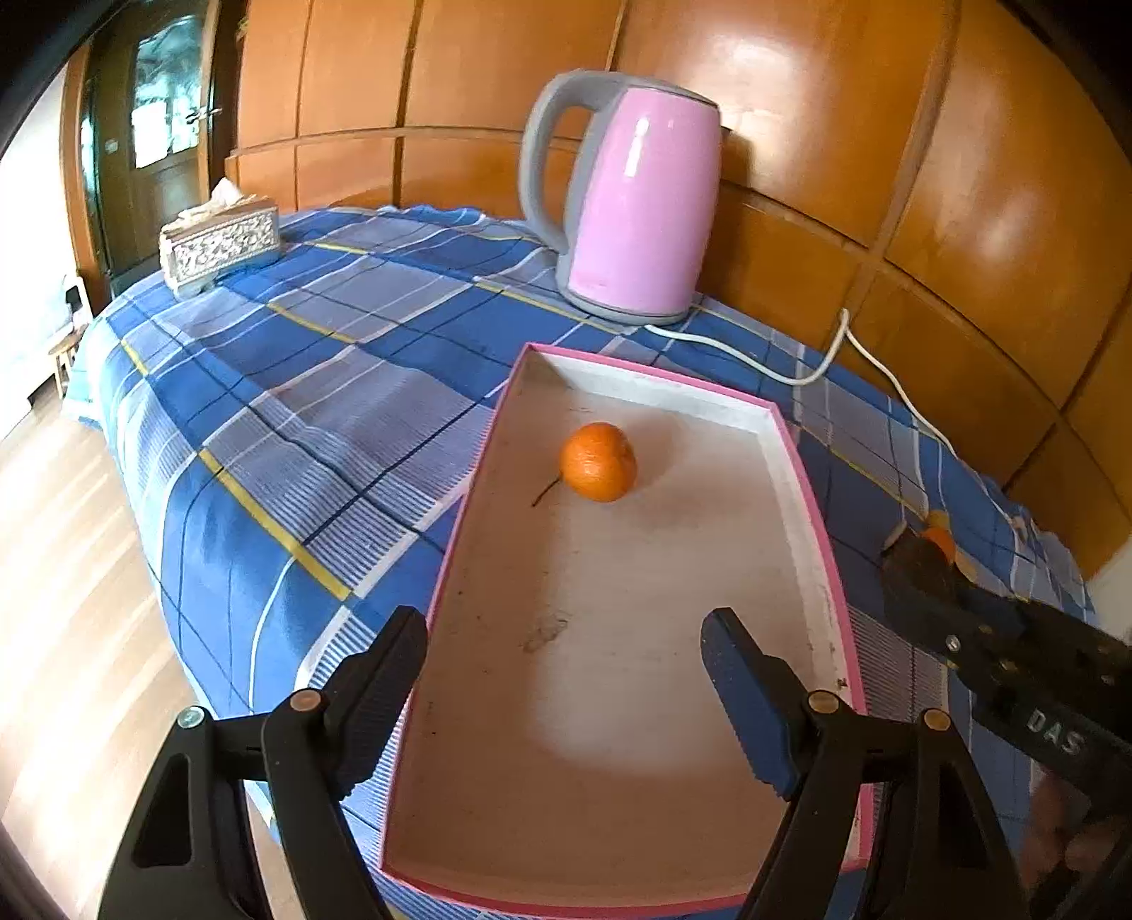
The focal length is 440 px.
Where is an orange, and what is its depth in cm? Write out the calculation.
Location: (595, 461)
Edges: (571, 435), (629, 490)
Apparent size = sqrt((629 - 571)^2 + (490 - 435)^2) = 80 px
True size: about 4.0 cm
Depth = focal length * true size / apparent size = 440 * 4.0 / 80 = 22.0 cm
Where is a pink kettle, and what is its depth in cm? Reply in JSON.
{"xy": [630, 244], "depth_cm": 33.9}
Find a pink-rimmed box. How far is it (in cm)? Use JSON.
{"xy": [575, 774], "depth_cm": 14.2}
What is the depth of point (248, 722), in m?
0.062
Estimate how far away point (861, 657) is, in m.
0.198
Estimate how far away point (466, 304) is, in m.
0.381
